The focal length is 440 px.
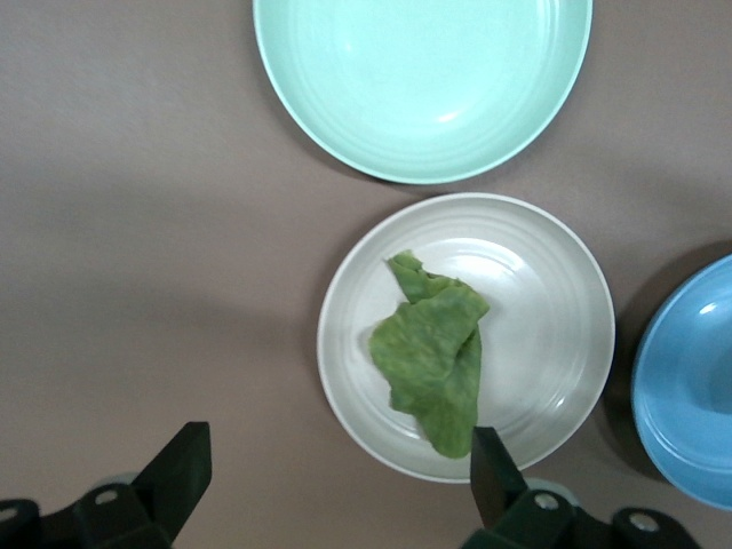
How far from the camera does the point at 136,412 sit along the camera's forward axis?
319mm

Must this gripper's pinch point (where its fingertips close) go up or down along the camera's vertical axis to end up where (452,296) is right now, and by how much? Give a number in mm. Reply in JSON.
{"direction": "up", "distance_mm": 51}

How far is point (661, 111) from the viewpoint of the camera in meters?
0.30

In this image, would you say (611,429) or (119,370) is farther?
(611,429)

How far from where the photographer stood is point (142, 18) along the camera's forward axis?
0.28 metres

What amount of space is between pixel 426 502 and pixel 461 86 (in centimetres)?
30.2

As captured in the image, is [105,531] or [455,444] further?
[455,444]

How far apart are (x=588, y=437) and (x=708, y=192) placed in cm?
19.6

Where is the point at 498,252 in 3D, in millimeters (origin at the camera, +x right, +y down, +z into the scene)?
(88, -19, 303)

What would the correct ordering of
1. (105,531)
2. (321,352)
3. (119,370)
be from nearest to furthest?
(105,531), (321,352), (119,370)

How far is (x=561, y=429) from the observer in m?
0.31

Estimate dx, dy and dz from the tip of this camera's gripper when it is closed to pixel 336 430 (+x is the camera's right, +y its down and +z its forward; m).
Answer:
(-0.014, 0.049, 0.163)

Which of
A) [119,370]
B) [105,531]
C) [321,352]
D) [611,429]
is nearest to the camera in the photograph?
[105,531]

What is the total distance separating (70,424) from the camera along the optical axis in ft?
1.04

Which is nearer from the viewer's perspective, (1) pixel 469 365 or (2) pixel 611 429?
(1) pixel 469 365

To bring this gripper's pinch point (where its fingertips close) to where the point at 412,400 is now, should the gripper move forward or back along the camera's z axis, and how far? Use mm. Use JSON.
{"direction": "forward", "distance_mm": 143}

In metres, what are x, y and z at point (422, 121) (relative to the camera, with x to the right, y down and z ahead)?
(0.034, -0.102, 0.286)

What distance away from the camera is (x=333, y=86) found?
279 millimetres

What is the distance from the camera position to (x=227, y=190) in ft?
0.97

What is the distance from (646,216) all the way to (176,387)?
1.163 ft

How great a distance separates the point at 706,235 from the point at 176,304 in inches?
14.84

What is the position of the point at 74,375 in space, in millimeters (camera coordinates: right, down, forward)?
(-210, 68, 312)

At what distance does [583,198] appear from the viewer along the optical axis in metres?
0.30

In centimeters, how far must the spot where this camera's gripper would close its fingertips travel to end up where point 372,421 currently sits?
15.0

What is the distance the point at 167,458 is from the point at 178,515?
1.8 centimetres

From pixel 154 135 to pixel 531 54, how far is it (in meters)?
0.25

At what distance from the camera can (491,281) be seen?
0.31 m
